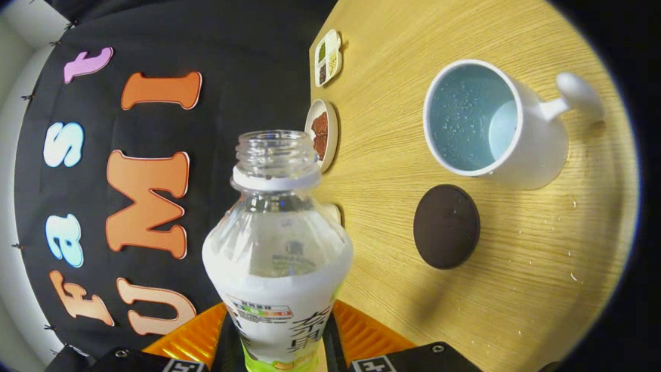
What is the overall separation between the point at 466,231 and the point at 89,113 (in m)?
1.106

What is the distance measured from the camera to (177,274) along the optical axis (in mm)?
615

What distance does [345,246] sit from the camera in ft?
0.319

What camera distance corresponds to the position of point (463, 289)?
0.704 feet

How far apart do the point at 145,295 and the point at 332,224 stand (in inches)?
33.59

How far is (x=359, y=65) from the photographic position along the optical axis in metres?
0.454

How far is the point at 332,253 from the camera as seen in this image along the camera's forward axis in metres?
0.089

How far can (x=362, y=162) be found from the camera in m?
0.440

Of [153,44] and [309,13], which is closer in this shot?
[153,44]

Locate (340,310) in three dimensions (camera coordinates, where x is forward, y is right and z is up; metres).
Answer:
(0.124, 0.009, -0.080)

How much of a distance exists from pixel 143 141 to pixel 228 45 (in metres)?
0.510

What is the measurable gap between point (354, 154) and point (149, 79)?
2.547 ft

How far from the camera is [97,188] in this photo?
54.6 centimetres

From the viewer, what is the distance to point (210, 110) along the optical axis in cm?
69.3

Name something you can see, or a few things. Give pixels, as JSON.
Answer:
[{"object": "worktop", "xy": [515, 12]}]

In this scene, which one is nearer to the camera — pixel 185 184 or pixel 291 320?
pixel 291 320

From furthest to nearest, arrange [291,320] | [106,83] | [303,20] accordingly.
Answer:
1. [303,20]
2. [106,83]
3. [291,320]

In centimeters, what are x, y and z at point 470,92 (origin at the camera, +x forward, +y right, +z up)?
(13.4, 9.6, 7.0)
